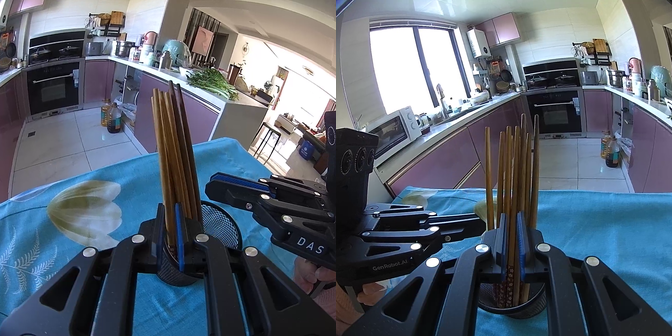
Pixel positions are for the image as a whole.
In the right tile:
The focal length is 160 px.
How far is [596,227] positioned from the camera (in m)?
0.221

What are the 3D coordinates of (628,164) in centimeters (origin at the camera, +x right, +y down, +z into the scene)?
(115.4, -5.0, 114.7)

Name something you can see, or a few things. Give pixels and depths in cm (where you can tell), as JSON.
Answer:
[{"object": "mesh cup", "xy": [513, 310]}, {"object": "oven", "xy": [557, 111], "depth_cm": 211.0}, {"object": "chopsticks", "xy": [514, 176], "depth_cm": 14.5}]

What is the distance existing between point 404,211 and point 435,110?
1.582 metres

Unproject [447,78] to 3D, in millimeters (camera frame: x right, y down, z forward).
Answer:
(-770, -1236, 1835)

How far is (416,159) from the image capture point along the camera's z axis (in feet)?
2.487

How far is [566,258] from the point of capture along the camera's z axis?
2.44 inches

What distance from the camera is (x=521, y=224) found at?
98 mm

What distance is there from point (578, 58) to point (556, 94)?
873 millimetres

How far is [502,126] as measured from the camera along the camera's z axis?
1.697 m

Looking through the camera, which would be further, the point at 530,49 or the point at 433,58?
the point at 530,49

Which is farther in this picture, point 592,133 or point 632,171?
point 592,133

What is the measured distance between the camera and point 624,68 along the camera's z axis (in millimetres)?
1122

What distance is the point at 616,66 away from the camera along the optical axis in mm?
1577

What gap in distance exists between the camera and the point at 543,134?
7.832 feet

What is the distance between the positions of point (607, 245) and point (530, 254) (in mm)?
203

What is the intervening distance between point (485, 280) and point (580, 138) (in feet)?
7.967

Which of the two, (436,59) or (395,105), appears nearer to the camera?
(395,105)
